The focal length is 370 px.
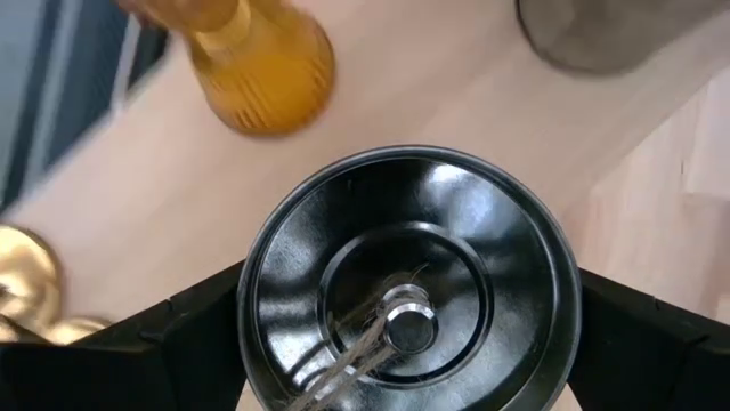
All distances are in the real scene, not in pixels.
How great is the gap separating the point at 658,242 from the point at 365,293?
34.1 centimetres

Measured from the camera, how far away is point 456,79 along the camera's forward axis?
0.184m

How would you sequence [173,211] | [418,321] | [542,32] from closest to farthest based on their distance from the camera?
1. [418,321]
2. [542,32]
3. [173,211]

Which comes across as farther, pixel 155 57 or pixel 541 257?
pixel 155 57

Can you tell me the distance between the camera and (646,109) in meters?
0.176

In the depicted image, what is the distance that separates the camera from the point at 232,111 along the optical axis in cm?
17.4

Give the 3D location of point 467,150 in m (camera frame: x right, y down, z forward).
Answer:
(0.049, -0.029, 0.182)

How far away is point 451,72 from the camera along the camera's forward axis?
184mm

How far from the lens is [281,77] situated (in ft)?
0.528

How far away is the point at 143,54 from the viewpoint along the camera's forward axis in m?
0.335

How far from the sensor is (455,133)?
0.183 metres

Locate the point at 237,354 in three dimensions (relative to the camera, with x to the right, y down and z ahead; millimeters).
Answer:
(-29, 33, 83)

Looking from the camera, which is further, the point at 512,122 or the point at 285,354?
the point at 512,122

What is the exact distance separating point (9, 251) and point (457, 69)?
0.250 meters

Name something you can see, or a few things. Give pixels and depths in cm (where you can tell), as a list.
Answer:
- silver-grey ribbed metal cylinder holder [405,287]: 7.8 cm
- squat amber-orange glass holder [265,71]

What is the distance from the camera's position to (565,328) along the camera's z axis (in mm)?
77

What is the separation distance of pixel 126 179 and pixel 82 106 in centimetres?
45.7

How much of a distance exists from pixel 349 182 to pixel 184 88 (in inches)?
6.14
